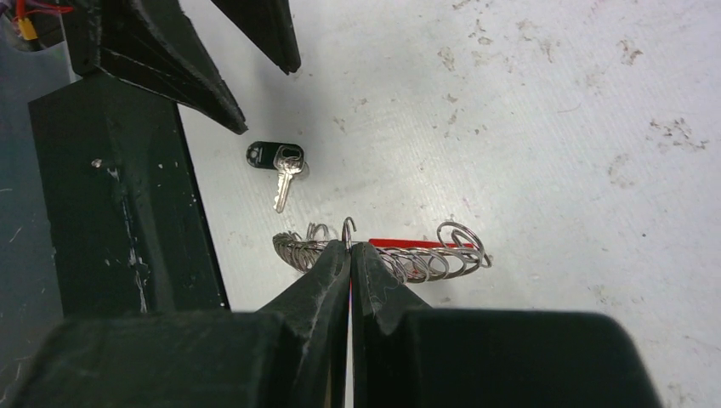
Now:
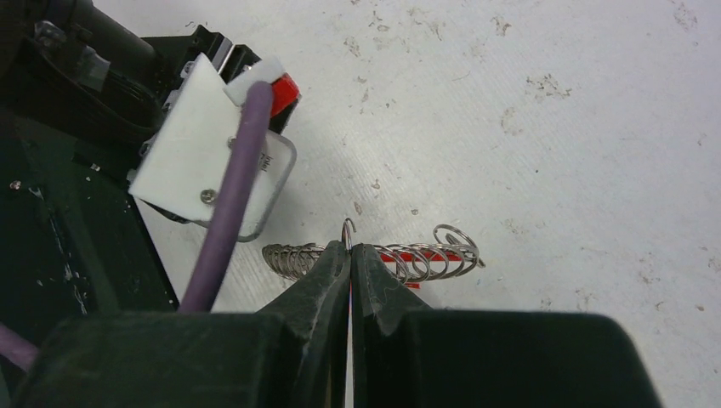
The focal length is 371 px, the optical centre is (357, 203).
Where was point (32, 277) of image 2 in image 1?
[102, 255]
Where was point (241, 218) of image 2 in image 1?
moved
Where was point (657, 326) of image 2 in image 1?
out of view
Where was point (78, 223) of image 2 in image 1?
[146, 210]
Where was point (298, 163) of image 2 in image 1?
[369, 183]
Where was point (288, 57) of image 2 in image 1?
[374, 62]
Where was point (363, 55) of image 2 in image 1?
[457, 70]
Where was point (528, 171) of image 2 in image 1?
[632, 233]
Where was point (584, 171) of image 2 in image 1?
[707, 244]
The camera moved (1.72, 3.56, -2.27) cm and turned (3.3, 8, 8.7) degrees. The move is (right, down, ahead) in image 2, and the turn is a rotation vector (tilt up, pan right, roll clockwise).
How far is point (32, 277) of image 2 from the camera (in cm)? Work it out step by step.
Match in image 1: (102, 255)
Lens distortion: small
Corrected for the turn = (102, 255) rotated by (-3.3, -8, -8.7) degrees = (27, 332)
Shift in y = 332 − 277 = 55 px
Pixels from centre = 332 − 203 = 129 px
Depth = (focal length × move down − pixels from centre × move ahead) / shift = (371 × 3.56 − 129 × (-2.27)) / 55 = (1320.76 − (-292.83)) / 55 = 1613.59 / 55 = 29.3 cm
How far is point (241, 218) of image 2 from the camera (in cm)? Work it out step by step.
Match in image 1: it moved, so can't triangulate
Depth ≈ 9.3 cm
